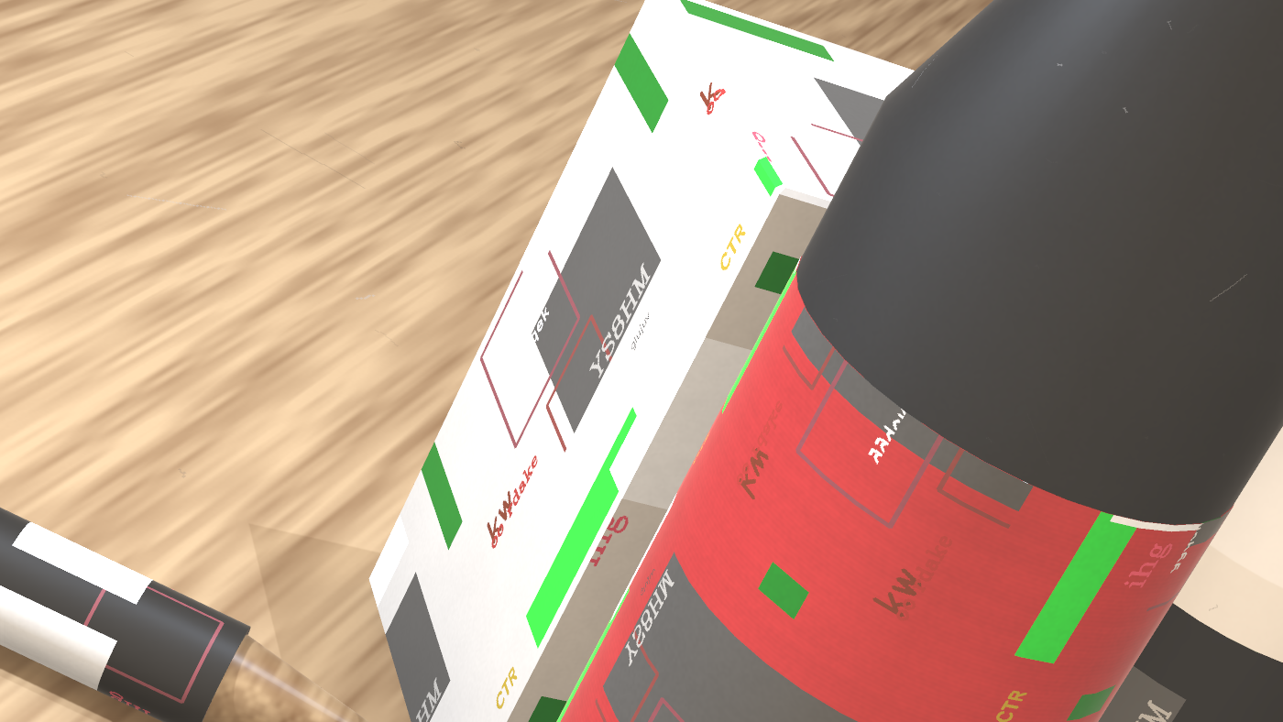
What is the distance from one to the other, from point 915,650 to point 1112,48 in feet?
0.238

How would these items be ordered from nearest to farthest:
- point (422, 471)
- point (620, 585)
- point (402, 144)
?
point (620, 585) < point (422, 471) < point (402, 144)

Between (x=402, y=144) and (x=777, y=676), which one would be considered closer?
(x=777, y=676)

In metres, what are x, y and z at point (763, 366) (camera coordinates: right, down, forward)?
(0.015, 0.001, 0.333)

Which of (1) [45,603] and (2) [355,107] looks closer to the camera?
(1) [45,603]

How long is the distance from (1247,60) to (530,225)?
329 mm

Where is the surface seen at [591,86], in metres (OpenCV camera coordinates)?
(-0.013, -0.070, 0.710)

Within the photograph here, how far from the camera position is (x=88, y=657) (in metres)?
0.393

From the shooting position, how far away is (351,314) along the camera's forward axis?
540mm

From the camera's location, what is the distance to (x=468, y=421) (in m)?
0.436

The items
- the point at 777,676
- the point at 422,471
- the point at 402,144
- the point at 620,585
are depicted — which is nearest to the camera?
the point at 777,676

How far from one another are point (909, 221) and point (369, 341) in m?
0.237

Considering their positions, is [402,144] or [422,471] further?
[402,144]

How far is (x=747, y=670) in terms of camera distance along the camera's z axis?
0.329m

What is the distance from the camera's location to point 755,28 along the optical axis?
1.361 ft

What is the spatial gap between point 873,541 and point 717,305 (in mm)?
61

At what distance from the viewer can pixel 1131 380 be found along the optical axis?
1.000 feet

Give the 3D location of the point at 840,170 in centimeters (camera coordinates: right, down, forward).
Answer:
(2.7, -2.6, 37.7)

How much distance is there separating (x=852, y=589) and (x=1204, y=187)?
2.42 inches

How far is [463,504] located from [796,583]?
0.381 ft

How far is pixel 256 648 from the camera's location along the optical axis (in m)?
0.399

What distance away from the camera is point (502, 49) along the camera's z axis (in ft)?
2.312

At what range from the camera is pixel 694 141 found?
38.7 cm
